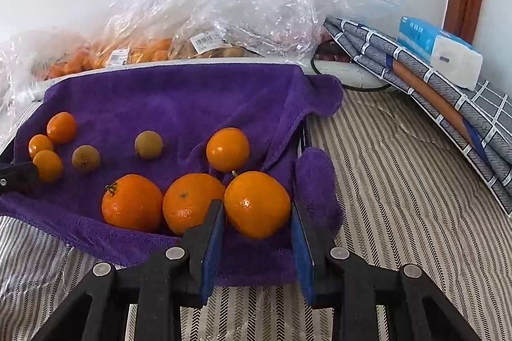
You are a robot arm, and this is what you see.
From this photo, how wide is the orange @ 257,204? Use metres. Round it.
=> 0.03 metres or so.
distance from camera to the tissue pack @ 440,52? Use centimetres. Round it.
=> About 23 centimetres.
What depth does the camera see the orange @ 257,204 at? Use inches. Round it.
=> Somewhere near 4 inches.
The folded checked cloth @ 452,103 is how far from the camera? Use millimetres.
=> 175 millimetres, roughly.
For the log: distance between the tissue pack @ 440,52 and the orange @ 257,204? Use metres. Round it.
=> ~0.30 metres
